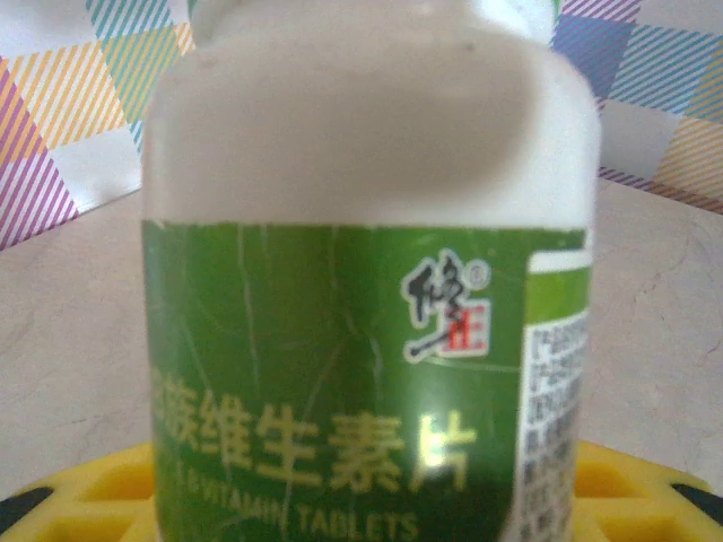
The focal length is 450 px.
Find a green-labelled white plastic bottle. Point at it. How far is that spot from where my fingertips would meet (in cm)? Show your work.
Where the fingertips would meet: at (358, 440), depth ≈ 9.3 cm
Green-labelled white plastic bottle: at (369, 180), depth ≈ 4.6 cm
Forward = object depth − fingertip depth = 4.6 − 9.3 = -4.7 cm
Right of the fingertips ≈ 0.1 cm
Down from the fingertips ≈ -4.5 cm
Total distance = √(forward² + right² + down²) = √((-4.7)² + 0.1² + (-4.5)²) = 6.5 cm
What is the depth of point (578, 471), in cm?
6.8
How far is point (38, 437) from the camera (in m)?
0.299
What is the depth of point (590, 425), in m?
0.305
